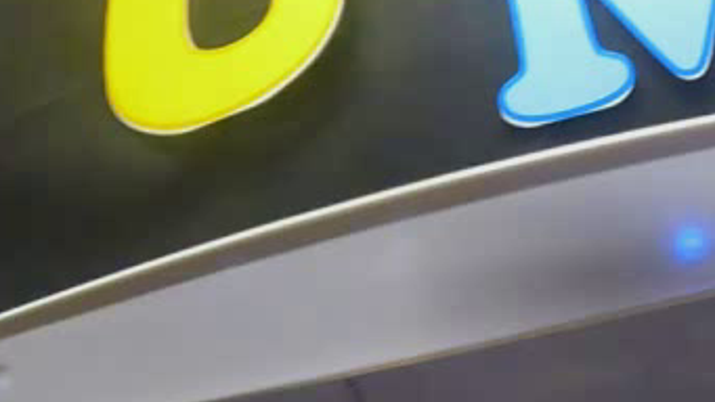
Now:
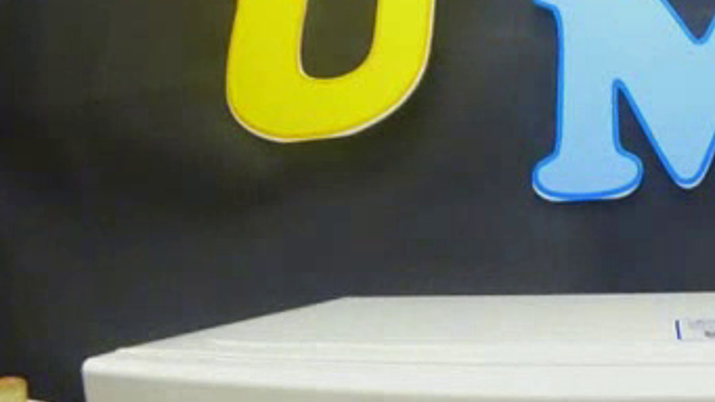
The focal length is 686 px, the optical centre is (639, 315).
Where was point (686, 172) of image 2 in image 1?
[687, 62]
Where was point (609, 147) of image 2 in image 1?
[587, 51]
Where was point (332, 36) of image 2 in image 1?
[224, 1]
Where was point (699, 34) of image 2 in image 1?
out of view
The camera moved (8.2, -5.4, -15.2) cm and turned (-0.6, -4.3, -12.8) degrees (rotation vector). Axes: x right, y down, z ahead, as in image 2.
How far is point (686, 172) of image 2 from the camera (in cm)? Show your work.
Match in image 1: (687, 62)
Lens distortion: too large to triangulate
Depth by eye ≈ 64.1 cm
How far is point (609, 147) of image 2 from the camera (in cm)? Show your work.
Match in image 1: (587, 51)
Lens distortion: too large to triangulate
Depth by eye ≈ 64.8 cm
